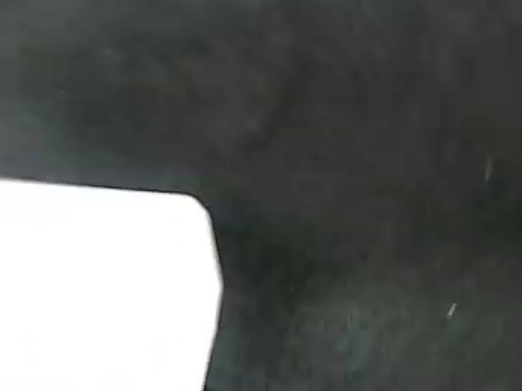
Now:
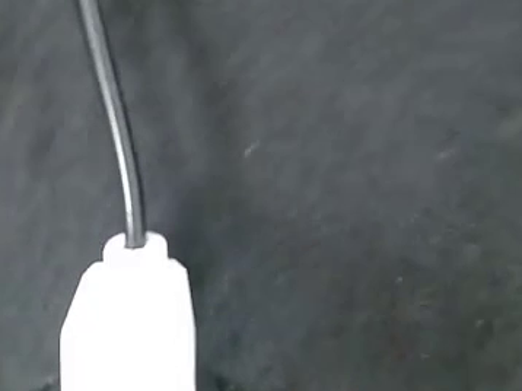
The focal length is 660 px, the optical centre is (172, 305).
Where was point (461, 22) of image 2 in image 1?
out of view
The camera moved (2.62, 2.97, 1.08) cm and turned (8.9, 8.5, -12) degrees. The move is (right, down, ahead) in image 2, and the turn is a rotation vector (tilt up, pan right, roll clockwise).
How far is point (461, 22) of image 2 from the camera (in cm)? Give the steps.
In image 1: out of view, so can't triangulate
Depth by eye ≈ 11.1 cm
